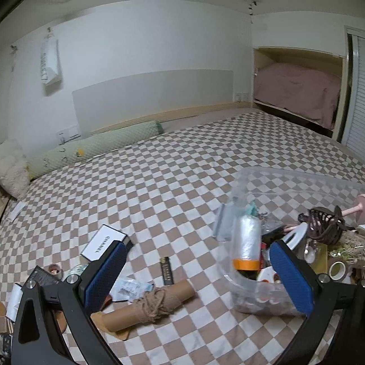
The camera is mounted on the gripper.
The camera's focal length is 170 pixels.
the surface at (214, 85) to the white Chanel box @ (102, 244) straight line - 126.1 cm
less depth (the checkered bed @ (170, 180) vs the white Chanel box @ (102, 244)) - The white Chanel box
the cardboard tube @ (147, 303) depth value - 25.6 cm
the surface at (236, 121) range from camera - 111.0 cm
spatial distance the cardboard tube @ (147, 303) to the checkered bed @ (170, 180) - 46.6 cm
